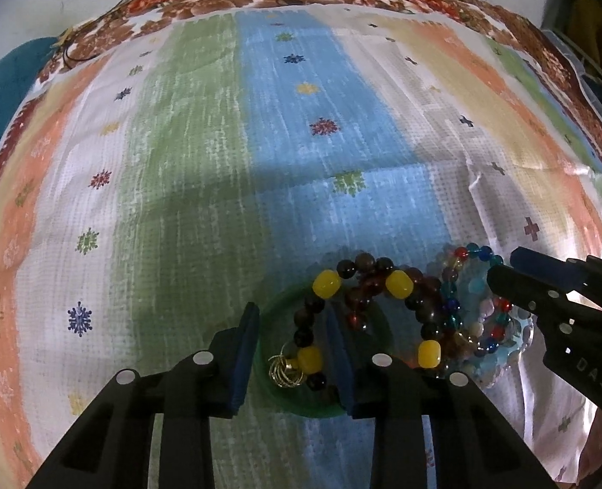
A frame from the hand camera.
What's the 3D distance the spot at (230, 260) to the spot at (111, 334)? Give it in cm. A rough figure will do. 9 centimetres or so.
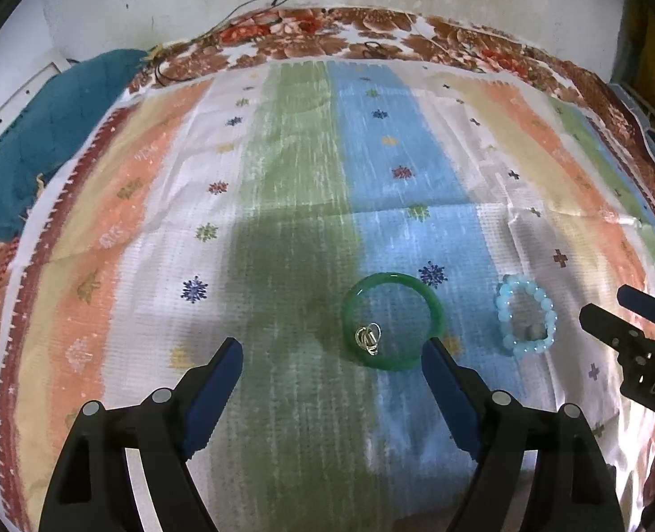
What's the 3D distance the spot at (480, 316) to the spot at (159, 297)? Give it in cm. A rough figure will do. 25 centimetres or so.
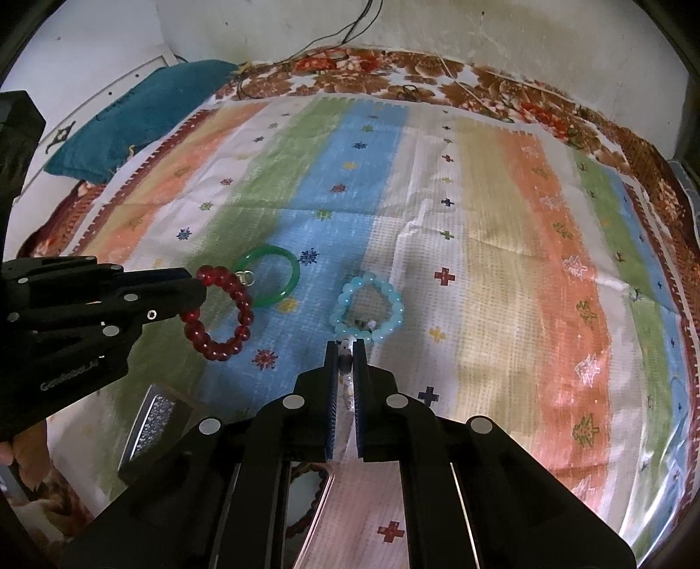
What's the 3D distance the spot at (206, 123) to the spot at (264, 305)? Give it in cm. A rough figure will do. 58 centimetres or so.
